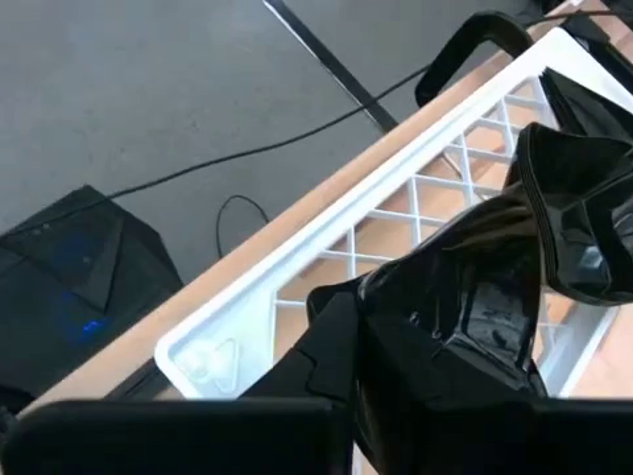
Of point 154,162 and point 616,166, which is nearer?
point 616,166

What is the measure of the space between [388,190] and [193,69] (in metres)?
1.397

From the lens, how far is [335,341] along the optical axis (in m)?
0.077

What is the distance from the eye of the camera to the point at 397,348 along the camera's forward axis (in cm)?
7.4

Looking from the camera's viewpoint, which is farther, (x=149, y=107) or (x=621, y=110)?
(x=149, y=107)

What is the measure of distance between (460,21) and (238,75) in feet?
3.707

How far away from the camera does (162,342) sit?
5.99 inches

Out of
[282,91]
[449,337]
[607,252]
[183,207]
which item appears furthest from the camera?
[282,91]

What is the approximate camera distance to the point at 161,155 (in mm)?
1273

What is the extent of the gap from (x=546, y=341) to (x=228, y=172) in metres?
1.199

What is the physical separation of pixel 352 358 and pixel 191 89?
1.474 m

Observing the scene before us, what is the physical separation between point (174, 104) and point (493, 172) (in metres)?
1.291

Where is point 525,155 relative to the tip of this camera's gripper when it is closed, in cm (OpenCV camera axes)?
(9.0, -6.0, 9.6)

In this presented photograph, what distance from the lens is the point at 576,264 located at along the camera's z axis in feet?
0.672

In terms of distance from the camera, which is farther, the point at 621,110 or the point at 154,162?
the point at 154,162

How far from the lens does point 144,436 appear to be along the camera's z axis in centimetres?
3.5

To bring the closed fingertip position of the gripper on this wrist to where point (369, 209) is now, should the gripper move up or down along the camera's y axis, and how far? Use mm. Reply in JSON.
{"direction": "up", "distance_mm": 34}

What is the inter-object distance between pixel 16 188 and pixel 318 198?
3.607 feet

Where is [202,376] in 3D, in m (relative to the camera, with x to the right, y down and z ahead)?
(-0.043, 0.052, 0.159)

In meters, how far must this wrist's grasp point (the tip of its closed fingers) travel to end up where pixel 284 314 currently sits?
0.082

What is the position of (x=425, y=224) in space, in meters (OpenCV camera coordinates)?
(0.057, -0.007, 0.223)

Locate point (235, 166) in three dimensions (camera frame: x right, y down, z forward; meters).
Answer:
(-0.252, -0.219, 1.328)

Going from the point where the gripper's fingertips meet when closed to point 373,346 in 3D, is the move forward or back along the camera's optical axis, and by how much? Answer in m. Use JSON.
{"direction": "back", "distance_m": 0.026}

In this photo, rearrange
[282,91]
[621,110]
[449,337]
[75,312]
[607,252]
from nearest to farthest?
[449,337], [607,252], [621,110], [75,312], [282,91]

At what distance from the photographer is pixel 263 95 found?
4.821 feet

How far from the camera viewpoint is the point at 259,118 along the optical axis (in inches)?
56.20

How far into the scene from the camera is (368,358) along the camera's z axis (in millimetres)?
89
